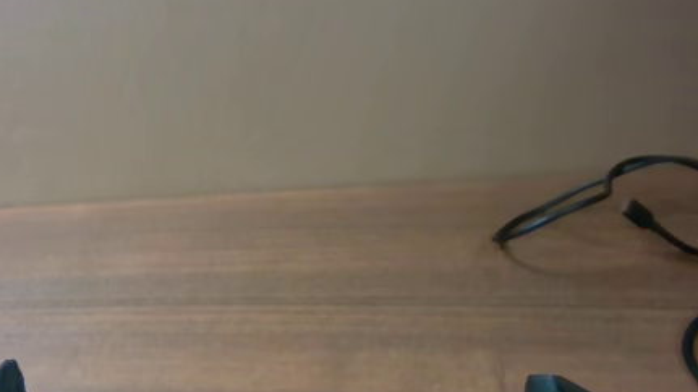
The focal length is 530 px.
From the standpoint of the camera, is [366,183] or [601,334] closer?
[601,334]

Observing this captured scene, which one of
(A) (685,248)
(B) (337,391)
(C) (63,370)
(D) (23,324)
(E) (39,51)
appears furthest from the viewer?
(E) (39,51)

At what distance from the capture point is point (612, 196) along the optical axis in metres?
0.559

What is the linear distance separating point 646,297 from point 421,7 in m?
0.335

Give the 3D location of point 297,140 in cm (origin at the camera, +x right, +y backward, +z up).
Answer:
(-6.3, -61.8, 6.6)

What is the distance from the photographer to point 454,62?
22.74 inches

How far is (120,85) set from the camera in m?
0.593

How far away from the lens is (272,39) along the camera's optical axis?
0.570 meters

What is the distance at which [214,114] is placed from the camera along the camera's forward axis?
60.7 centimetres

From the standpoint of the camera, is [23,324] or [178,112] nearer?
[23,324]

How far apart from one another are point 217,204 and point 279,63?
0.180 meters

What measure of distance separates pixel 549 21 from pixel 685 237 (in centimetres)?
23.9

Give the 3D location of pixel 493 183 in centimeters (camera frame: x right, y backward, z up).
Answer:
(15.7, -60.9, 1.3)

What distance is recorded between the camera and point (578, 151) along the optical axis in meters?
0.615

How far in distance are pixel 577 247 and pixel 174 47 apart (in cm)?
45.5

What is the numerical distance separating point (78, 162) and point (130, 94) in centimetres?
12.4

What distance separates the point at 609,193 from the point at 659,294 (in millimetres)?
166

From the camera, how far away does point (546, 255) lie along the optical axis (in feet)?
1.549

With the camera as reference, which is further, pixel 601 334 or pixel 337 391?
pixel 601 334

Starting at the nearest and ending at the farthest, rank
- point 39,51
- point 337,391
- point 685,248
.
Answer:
point 337,391
point 685,248
point 39,51

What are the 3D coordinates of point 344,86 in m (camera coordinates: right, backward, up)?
(-0.008, -0.590, 0.121)

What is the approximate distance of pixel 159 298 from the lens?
447mm

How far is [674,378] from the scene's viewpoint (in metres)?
0.341
